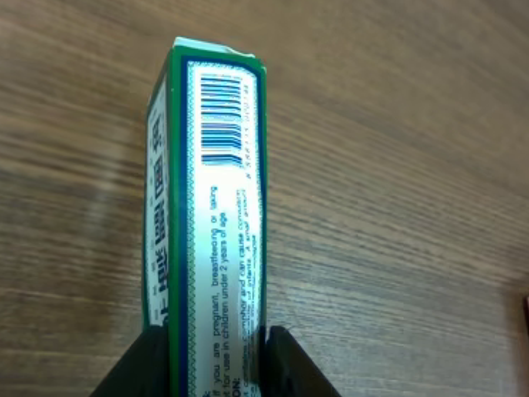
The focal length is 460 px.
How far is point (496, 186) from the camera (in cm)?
24.0
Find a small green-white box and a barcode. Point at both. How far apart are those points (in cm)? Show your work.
Small green-white box: pixel (203, 237), depth ≈ 8.3 cm
Barcode: pixel (218, 86), depth ≈ 8.9 cm
Gap in the image plane ≈ 2.8 cm
Depth gap = 8.9 - 8.3 = 0.6 cm
Distance = √(gap in the image plane² + depth gap²) = √(2.8² + 0.6²) = 2.9 cm
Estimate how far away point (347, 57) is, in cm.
19.6
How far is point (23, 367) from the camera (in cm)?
12.1
